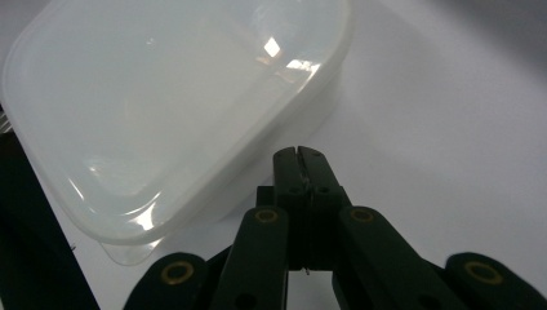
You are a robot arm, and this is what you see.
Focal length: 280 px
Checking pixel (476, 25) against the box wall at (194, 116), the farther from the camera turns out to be pixel (476, 25).
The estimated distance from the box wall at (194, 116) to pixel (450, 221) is 0.12 m.
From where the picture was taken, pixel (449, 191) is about 0.13 m away.
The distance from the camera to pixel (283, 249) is 0.06 m.
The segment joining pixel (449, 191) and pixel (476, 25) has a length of 0.08 m.
